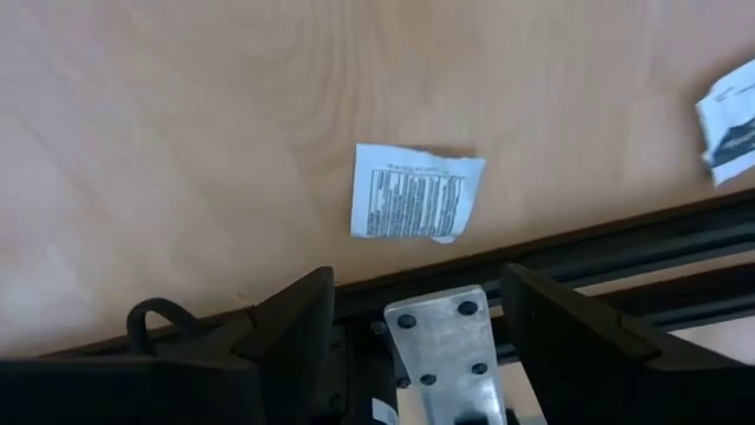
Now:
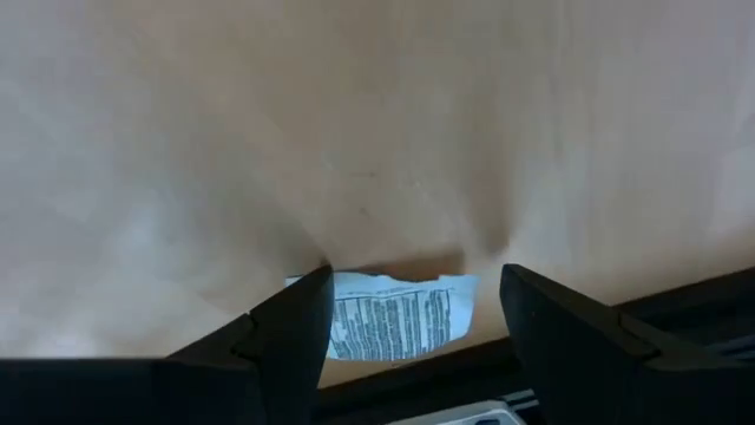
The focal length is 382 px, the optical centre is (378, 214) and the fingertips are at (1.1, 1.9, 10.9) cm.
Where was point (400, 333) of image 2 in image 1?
[422, 208]
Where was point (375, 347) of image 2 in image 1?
[400, 222]
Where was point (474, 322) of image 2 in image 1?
[471, 222]
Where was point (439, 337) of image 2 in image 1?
[446, 221]
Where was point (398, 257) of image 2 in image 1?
[434, 142]
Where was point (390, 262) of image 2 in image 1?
[430, 144]
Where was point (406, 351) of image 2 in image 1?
[422, 227]
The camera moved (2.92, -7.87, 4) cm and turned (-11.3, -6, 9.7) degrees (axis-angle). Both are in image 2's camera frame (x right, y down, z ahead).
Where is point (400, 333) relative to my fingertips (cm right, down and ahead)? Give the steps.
Same point in image 1: (422, 208)
Lens distortion: small
Without the rotation = (422, 208) rotated by (11.3, 6, -9.7) degrees = (456, 120)
Shift in y = 120 - 333 = -213 px
Pixels from centre = 120 - 214 = -94 px
Depth = (focal length × move down - pixels from centre × move ahead) / shift = (382 × (-7.87) - (-94) × 4) / (-213) = (-3006.34 - (-376)) / (-213) = -2630.34 / (-213) = 12.3 cm
Right of the camera = (x - centre x) × depth / focal length = (400 - 378) × 12.3 / 382 = 0.7 cm
Down from the camera = (y - centre y) × depth / focal length = (333 - 214) × 12.3 / 382 = 3.8 cm
Offset = (right, down, depth) - fingertips = (0.7, 3.8, 12.3) - (1.1, 1.9, 10.9) = (-0.4, 1.9, 1.4) cm
Between the fingers? no
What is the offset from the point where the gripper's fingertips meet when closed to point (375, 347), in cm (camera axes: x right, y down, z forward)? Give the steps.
Same point in image 1: (400, 222)
Lens distortion: small
Without the rotation = (400, 222) rotated by (11.3, 6, -9.7) degrees = (436, 138)
Shift in y = 138 - 347 = -209 px
Pixels from centre = 138 - 214 = -76 px
Depth = (focal length × move down - pixels from centre × move ahead) / shift = (382 × (-7.87) - (-76) × 4) / (-209) = (-3006.34 - (-304)) / (-209) = -2702.34 / (-209) = 12.9 cm
Right of the camera = (x - centre x) × depth / focal length = (375 - 378) × 12.9 / 382 = -0.1 cm
Down from the camera = (y - centre y) × depth / focal length = (347 - 214) × 12.9 / 382 = 4.5 cm
Offset = (right, down, depth) - fingertips = (-0.1, 4.5, 12.9) - (1.1, 1.9, 10.9) = (-1.2, 2.6, 2.0) cm
Between the fingers? no
